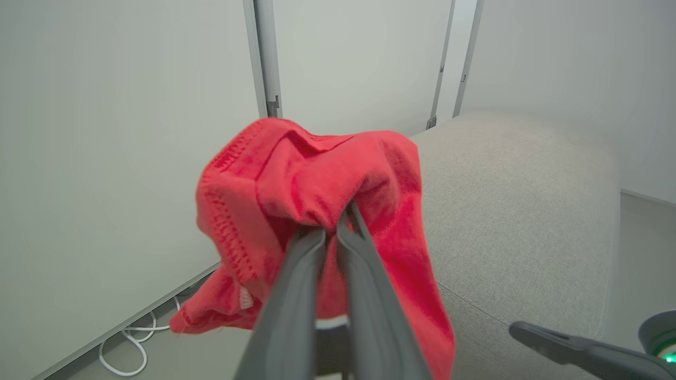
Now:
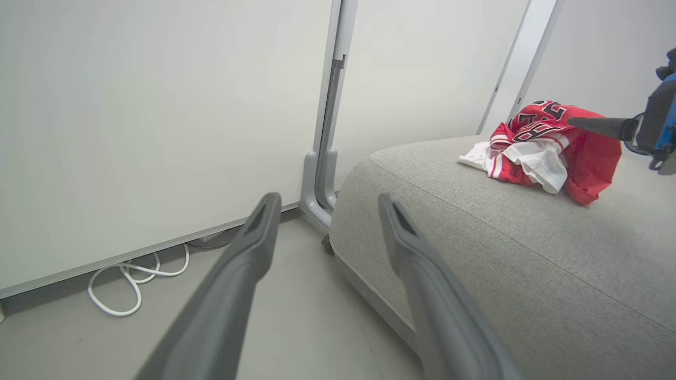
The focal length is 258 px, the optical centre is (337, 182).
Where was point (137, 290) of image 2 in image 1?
[141, 348]
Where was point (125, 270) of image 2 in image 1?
[127, 333]
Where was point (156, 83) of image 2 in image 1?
[104, 182]
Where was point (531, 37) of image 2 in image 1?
[464, 14]
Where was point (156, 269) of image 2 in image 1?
[153, 325]
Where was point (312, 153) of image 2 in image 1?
hidden
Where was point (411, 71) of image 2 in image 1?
[347, 85]
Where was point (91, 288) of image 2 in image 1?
[101, 356]
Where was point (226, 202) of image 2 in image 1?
[200, 254]
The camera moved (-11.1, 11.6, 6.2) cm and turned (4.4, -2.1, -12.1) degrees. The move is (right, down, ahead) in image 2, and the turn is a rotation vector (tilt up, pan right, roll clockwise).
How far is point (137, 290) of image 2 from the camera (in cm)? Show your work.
Same point in image 1: (141, 348)
Lens distortion: too large to triangulate
Depth ≈ 52.3 cm
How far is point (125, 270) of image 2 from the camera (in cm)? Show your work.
Same point in image 1: (127, 333)
Lens distortion: too large to triangulate
Depth ≈ 55.9 cm
